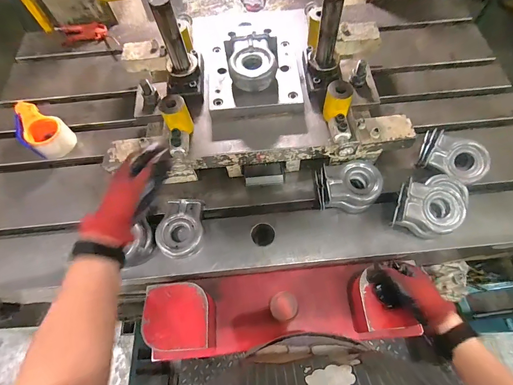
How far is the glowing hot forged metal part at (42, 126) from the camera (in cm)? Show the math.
Edge pixels: (13, 107), (76, 146)
True size: about 18.1 cm
Size in the image = sqrt((76 - 13)^2 + (146 - 107)^2) = 74 px
Focal length: about 290 px
Distance = focal length * true size / size in the image = 290 * 18.1 / 74 = 70.9 cm
